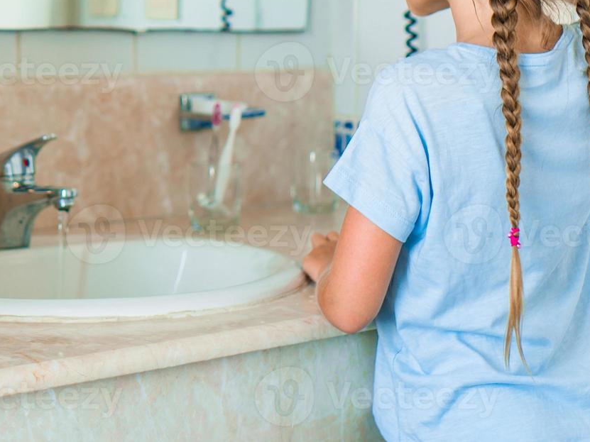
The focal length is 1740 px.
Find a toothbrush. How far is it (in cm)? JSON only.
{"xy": [227, 155], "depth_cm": 239.9}
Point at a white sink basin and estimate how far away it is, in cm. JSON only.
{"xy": [82, 279], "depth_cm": 218.9}
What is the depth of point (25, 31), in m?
2.283
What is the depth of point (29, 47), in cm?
229.3
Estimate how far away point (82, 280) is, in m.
2.189
